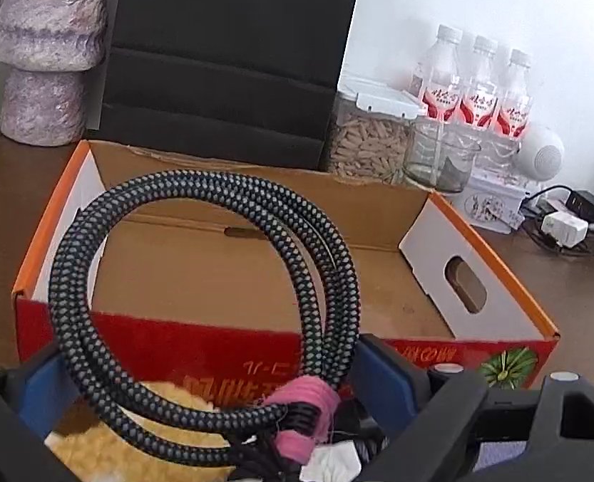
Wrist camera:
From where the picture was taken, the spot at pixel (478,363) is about 12.1 in away.
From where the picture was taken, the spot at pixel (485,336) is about 15.2 in away.
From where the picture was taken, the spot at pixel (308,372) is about 5.4 in away.
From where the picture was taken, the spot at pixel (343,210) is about 19.7 in away.
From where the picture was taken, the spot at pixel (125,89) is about 21.6 in away.
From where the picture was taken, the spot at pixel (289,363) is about 10.8 in away.
